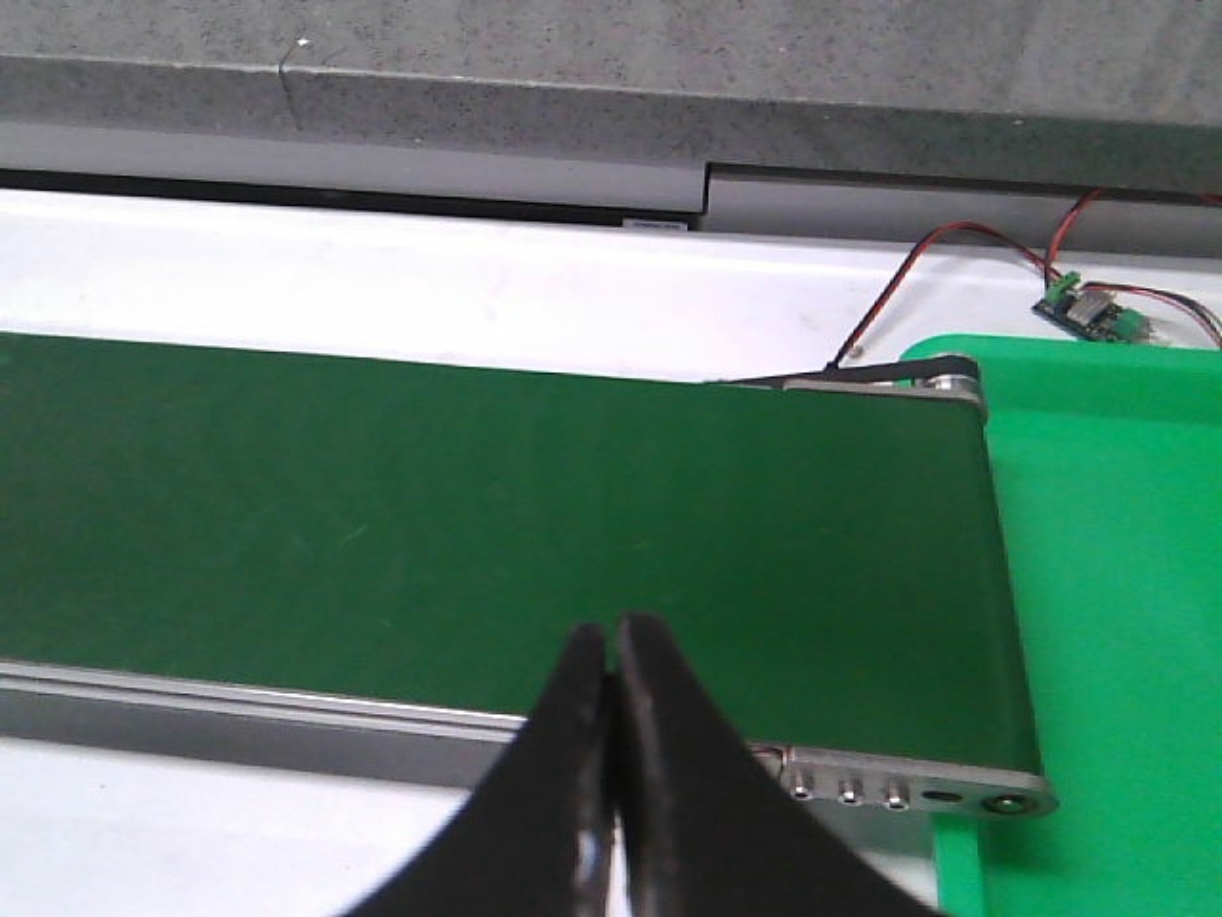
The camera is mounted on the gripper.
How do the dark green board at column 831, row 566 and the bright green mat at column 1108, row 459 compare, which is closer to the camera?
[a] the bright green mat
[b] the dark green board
b

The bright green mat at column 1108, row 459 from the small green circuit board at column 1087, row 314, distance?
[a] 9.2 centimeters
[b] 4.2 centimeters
a

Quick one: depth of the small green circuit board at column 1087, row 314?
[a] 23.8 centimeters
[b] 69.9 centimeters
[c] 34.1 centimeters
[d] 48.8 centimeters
d

